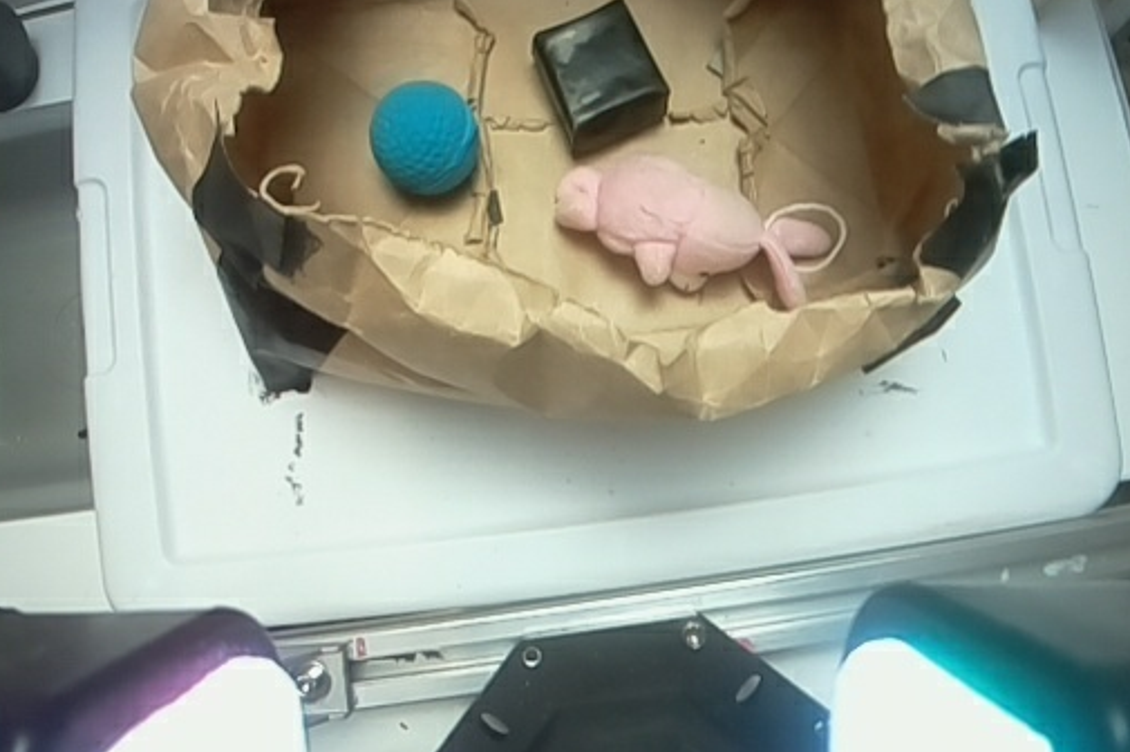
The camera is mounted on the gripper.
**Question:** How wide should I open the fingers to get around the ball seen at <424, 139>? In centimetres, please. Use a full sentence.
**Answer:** The width of the ball seen at <424, 139> is 4.2 centimetres.

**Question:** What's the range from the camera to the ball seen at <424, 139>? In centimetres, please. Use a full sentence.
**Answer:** Looking through the camera, the ball seen at <424, 139> is about 28.2 centimetres away.

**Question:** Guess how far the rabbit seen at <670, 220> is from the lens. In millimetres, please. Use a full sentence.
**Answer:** Along the camera's viewing axis, the rabbit seen at <670, 220> is 287 millimetres out.

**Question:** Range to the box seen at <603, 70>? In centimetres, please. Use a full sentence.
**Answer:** The box seen at <603, 70> lies at roughly 29.2 centimetres from the camera.

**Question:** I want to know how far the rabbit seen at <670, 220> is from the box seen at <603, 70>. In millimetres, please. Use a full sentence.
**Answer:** Between the rabbit seen at <670, 220> and the box seen at <603, 70>, the distance is 67 millimetres.

